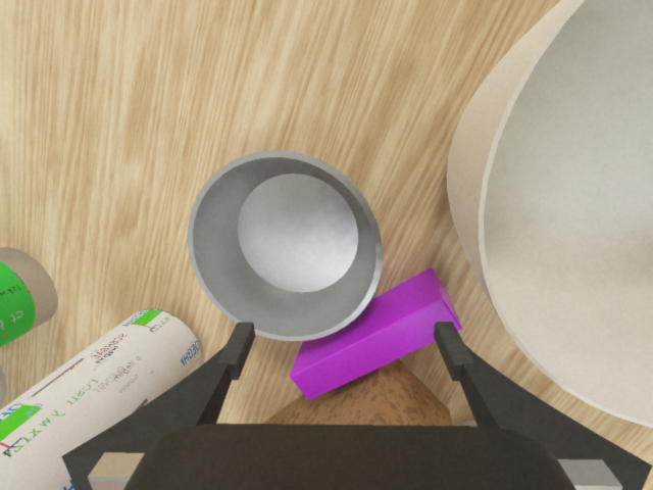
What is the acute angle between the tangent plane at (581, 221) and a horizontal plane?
Approximately 0°
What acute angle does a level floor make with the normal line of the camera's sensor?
Approximately 69°
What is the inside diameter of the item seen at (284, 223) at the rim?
Approximately 0.083 meters
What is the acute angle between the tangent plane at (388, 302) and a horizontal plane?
Approximately 90°
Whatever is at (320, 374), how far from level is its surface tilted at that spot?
Approximately 0°
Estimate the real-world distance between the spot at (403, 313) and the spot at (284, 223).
Approximately 0.074 meters
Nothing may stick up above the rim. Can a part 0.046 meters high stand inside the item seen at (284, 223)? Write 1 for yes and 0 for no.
0
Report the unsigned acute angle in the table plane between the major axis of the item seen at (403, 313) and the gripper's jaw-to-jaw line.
Approximately 34°
